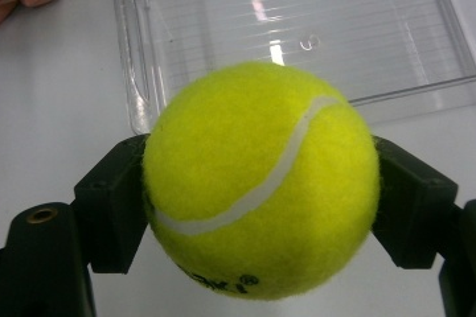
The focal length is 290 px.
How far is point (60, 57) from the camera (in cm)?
24.4
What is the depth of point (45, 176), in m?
0.22
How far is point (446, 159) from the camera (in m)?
0.21
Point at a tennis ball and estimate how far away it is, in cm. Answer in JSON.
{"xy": [261, 165], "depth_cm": 6.4}
